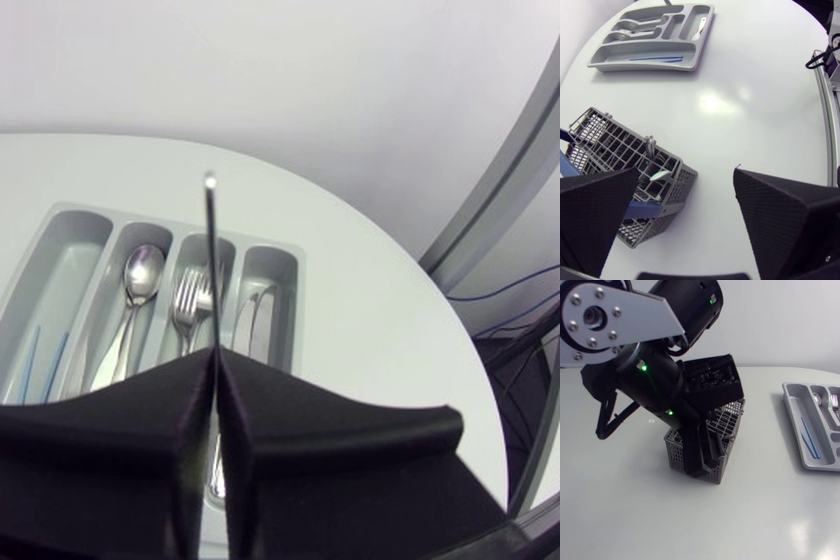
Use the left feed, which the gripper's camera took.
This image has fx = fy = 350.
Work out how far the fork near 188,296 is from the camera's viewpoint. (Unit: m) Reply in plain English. From where the picture was taken, the fork near 188,296 is about 0.355 m away.
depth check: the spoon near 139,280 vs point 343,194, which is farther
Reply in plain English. Out of the spoon near 139,280 and point 343,194, the one further from the camera is point 343,194.
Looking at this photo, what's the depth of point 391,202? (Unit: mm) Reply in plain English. From the lens, point 391,202 is about 703 mm away.
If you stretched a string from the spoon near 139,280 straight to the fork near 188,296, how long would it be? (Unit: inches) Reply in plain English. The spoon near 139,280 and the fork near 188,296 sit about 2.2 in from each other.
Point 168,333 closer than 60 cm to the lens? Yes
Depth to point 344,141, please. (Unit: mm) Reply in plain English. The camera sees point 344,141 at a depth of 577 mm.
